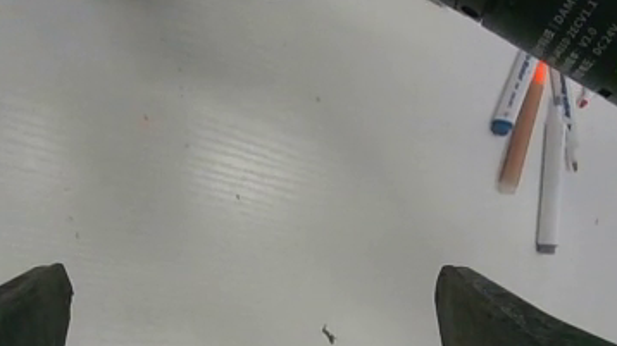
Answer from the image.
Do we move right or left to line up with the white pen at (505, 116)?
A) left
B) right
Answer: B)
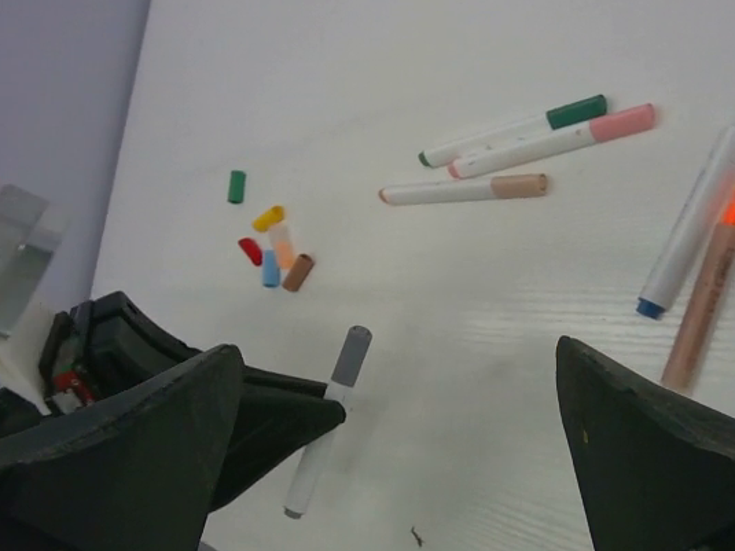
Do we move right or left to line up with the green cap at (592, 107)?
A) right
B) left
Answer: A)
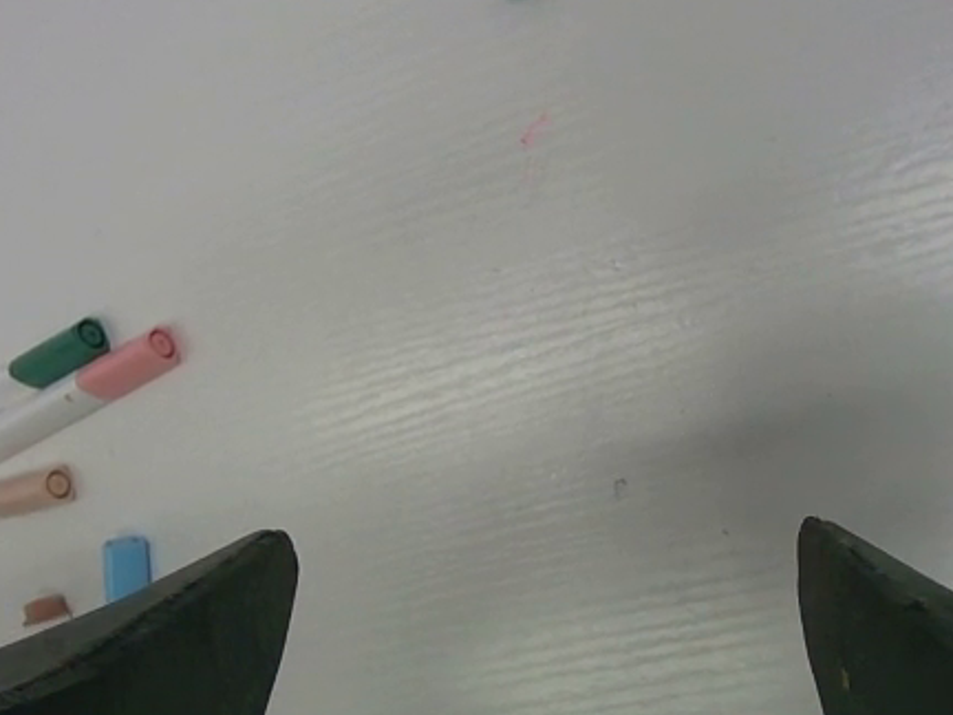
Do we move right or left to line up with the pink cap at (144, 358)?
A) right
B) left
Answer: B)
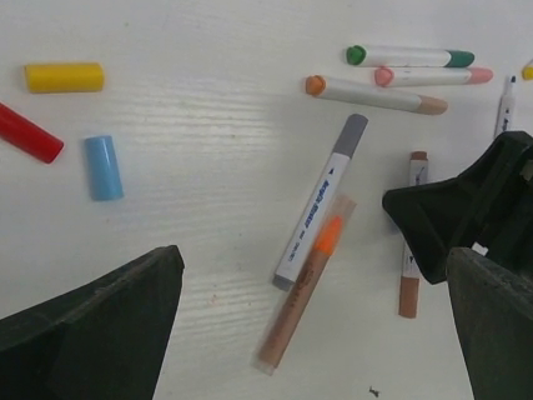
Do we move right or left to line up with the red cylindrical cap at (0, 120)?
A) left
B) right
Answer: A)
